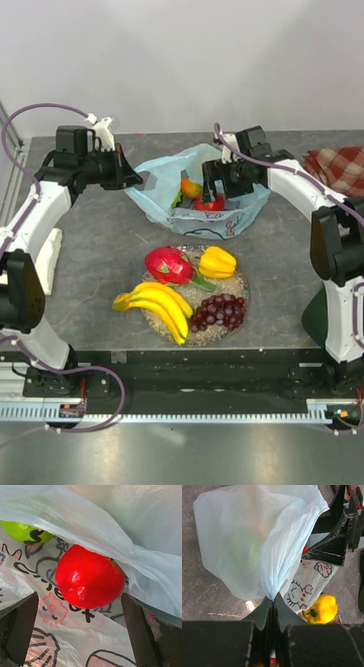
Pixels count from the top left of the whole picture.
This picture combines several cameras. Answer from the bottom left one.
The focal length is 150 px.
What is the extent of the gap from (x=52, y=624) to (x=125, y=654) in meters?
0.083

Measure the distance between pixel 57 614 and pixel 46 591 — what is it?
0.031 m

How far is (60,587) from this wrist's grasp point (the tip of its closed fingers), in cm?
2.5

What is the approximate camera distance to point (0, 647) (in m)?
0.077

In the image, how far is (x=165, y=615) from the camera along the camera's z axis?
91mm

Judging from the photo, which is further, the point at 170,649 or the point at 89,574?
the point at 89,574

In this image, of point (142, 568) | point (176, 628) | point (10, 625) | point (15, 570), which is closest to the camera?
point (176, 628)

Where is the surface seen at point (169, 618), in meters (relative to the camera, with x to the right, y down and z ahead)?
(0.044, 0.024, 0.086)

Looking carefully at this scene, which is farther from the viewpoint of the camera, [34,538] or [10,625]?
[34,538]

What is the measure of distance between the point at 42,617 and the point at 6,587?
0.183 feet

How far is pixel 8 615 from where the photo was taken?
0.087 meters

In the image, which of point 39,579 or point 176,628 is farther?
point 39,579

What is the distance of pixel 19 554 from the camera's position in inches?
10.18

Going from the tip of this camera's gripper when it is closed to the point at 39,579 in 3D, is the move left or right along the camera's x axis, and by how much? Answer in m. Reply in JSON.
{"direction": "left", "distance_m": 0.054}

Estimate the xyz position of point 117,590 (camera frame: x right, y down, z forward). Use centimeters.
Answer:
(2.8, 1.6, 16.1)

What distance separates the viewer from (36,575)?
19.3 cm

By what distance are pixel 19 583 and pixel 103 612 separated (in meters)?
0.128

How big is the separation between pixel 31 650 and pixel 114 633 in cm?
9.0

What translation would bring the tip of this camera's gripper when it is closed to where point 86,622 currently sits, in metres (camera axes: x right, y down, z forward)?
(0.006, 0.033, 0.026)

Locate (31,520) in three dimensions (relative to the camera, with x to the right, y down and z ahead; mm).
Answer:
(-48, -46, 118)

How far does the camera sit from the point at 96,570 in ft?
0.482

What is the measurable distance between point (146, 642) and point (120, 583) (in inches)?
2.86

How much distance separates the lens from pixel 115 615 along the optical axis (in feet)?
0.732

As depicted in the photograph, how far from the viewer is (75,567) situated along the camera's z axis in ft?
0.490

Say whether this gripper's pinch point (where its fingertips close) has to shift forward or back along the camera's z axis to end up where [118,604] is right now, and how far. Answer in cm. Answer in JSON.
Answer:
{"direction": "forward", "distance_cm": 6.8}

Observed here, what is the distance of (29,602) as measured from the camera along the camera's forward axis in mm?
120

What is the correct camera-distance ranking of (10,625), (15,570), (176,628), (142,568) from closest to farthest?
(176,628)
(10,625)
(142,568)
(15,570)
